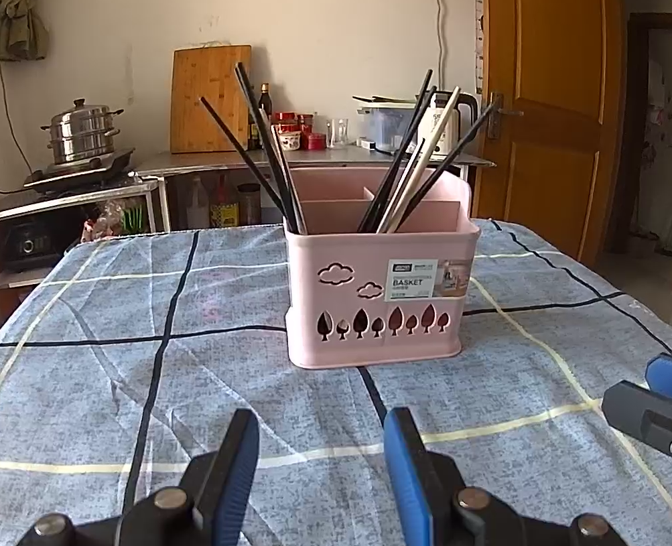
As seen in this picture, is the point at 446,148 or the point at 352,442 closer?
the point at 352,442

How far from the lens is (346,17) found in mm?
1480

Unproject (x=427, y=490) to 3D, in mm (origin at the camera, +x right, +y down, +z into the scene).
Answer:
(20, 46, 78)

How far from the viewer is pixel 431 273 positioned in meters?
0.306

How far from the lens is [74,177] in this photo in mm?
1085

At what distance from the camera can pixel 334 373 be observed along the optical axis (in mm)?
311

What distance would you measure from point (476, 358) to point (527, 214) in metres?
1.478

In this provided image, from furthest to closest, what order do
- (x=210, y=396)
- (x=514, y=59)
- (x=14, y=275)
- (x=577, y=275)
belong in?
1. (x=514, y=59)
2. (x=14, y=275)
3. (x=577, y=275)
4. (x=210, y=396)

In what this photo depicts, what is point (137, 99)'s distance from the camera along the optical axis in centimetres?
143.4

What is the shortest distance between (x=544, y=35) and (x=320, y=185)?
1.543m

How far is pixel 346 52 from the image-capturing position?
153.8cm

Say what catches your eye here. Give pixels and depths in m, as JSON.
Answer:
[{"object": "tablecloth", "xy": [91, 390], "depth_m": 0.273}]

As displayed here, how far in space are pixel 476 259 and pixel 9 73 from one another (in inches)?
73.84

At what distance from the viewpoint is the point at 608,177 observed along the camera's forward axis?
1617 millimetres

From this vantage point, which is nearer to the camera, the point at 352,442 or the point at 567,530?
the point at 567,530

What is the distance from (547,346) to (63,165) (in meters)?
1.396

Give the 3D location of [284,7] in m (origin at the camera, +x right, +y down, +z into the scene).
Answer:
(-0.194, -1.089, 1.419)

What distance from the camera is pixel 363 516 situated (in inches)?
7.58
